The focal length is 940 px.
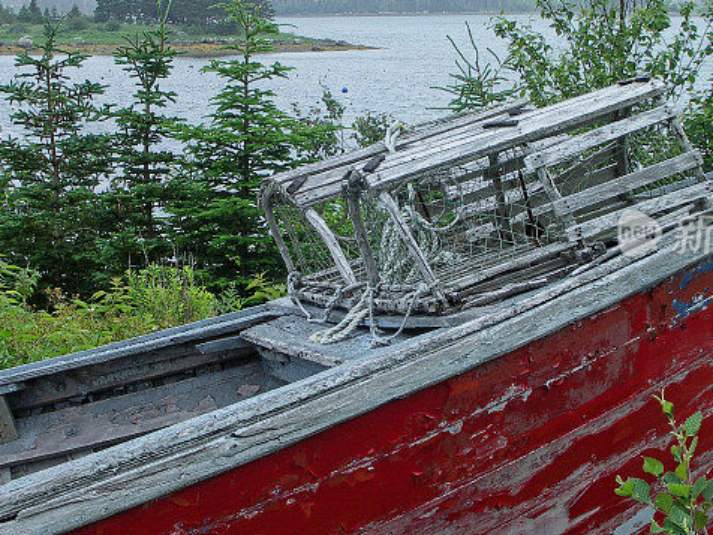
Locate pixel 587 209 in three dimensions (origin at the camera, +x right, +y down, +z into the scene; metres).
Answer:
(1.21, -0.31, 4.89)

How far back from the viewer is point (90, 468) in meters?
2.56

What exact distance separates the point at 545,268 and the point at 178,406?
6.48 feet

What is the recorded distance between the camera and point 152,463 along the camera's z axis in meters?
2.60

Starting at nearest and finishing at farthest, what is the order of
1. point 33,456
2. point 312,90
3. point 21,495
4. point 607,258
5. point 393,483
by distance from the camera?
point 21,495 → point 393,483 → point 607,258 → point 33,456 → point 312,90

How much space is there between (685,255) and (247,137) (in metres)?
7.03

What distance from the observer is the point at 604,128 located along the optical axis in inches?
164

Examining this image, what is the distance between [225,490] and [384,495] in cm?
54

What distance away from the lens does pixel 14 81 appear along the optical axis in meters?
11.7

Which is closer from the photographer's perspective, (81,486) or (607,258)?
(81,486)

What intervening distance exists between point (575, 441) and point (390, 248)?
1645 millimetres

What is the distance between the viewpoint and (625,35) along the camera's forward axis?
33.8 feet

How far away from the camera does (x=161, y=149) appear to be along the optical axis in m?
11.2

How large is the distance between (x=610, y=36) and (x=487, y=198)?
249 inches

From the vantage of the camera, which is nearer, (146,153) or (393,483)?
(393,483)

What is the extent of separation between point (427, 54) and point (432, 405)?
191 feet

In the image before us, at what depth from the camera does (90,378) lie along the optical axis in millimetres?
4801

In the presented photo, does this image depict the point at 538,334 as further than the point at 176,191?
No

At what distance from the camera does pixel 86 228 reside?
11181mm

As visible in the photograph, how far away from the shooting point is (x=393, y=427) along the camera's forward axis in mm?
2965

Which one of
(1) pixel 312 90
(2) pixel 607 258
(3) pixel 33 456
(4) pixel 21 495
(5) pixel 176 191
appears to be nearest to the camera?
(4) pixel 21 495

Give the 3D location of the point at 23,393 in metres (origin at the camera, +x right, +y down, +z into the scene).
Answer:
(-1.65, 0.62, 4.67)

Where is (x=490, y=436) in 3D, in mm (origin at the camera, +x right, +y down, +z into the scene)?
(447, 563, 3155)
